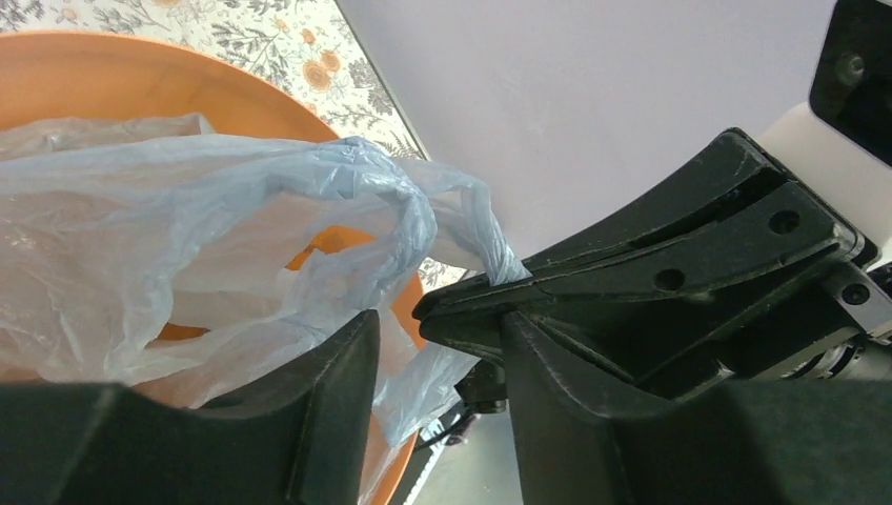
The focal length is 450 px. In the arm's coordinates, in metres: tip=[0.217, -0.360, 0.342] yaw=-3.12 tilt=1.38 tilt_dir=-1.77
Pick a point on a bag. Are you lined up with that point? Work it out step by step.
Bag: at (156, 225)
Spot straight below the gripper: (441, 314)
Gap right in the image ≈ -0.068 m
Gap up in the image ≈ 0.032 m
Image right, in the arm's axes = (cos(yaw), sin(yaw)) = (cos(-3.12), sin(-3.12)) = (-1.000, -0.022)
Image up, in the arm's axes = (-sin(yaw), cos(yaw)) = (0.022, -1.000)
Move = gap right × image right + gap up × image up = -0.068 × (-1.000, -0.022) + 0.032 × (0.022, -1.000) = (0.069, -0.031) m
Target = tip + move = (0.217, -0.360) + (0.069, -0.031) = (0.286, -0.391) m
Length of the move = √(0.069² + (-0.031)²) = 0.076 m
Lined up (within 0.02 m)? 0.076 ≥ 0.02, so no
